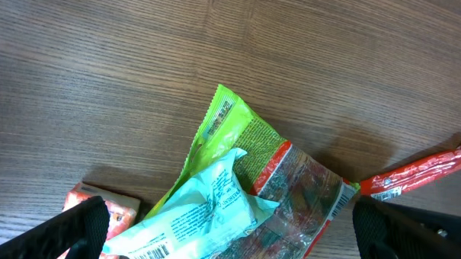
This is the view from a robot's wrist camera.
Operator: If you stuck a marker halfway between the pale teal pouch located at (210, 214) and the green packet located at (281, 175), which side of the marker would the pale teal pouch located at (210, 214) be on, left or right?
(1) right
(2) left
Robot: 2
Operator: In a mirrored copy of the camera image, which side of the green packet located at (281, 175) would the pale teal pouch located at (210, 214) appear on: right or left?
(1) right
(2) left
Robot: 1
